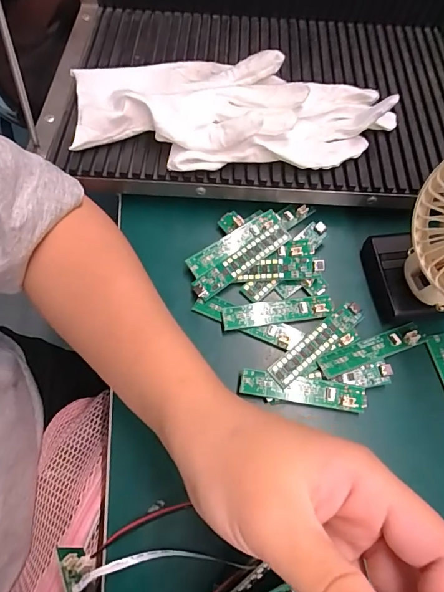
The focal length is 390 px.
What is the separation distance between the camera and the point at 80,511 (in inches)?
10.56

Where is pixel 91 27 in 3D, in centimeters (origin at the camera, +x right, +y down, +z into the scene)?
(-12.5, -25.7, 36.9)

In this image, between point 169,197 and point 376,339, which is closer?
point 376,339

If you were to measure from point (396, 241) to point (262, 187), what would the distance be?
112 mm

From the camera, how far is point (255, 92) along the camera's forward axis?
0.30 m

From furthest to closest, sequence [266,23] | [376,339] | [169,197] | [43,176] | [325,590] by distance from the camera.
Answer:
[266,23], [169,197], [376,339], [43,176], [325,590]

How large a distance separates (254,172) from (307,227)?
61 millimetres

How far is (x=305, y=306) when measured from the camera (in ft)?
0.94

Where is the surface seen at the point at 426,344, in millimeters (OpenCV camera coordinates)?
(148, 35, 280)

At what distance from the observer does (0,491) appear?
0.806ft

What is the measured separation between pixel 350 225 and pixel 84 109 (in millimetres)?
230

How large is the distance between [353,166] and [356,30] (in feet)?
0.64

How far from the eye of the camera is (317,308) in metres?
0.28

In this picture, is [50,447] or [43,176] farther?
[50,447]

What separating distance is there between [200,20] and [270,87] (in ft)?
0.52

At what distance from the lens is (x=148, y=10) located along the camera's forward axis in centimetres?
37.9

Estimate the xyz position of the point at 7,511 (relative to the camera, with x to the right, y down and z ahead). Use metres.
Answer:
(-0.138, 0.139, 0.249)

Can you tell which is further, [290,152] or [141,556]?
[290,152]

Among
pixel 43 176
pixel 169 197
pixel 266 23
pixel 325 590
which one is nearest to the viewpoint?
pixel 325 590

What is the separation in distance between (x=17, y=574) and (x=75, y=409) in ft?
0.39

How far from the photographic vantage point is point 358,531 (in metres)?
0.14

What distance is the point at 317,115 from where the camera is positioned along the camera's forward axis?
1.021 ft

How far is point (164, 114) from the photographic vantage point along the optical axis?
28.3 centimetres
